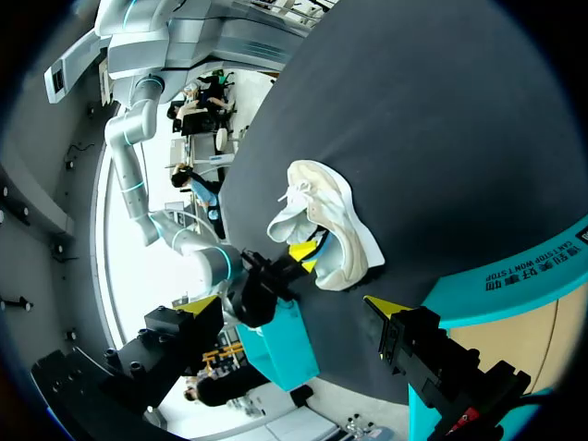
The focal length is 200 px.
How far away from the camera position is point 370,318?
0.085 m

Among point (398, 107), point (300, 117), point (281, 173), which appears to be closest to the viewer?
point (398, 107)

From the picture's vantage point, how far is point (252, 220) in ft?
2.545

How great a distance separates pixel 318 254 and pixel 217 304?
0.227 metres

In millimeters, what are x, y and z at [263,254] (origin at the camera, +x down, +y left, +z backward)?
(130, 118, -729)

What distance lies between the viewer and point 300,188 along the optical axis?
344 millimetres

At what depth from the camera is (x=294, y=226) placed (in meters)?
0.343

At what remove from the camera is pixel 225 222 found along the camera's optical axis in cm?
115.6

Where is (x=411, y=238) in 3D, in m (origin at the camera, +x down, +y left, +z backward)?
(0.028, -0.187, -0.269)

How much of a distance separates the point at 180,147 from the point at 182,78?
142.20 inches

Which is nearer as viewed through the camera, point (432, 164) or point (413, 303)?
point (432, 164)

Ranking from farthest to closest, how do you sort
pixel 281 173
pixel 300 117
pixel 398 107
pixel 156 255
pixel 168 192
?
pixel 168 192
pixel 156 255
pixel 281 173
pixel 300 117
pixel 398 107

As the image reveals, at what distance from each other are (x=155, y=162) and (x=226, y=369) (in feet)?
12.653

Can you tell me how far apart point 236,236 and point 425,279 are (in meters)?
0.898

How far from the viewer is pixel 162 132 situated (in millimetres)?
3237

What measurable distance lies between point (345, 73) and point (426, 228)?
0.342m

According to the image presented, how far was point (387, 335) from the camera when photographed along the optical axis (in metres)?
0.065

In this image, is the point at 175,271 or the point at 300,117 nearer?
the point at 300,117

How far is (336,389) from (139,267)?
3.308m

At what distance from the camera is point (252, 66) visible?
0.711 m

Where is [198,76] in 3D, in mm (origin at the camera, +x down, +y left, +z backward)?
(-630, 411, -600)

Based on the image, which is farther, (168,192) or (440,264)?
(168,192)

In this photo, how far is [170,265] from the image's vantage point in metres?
2.654
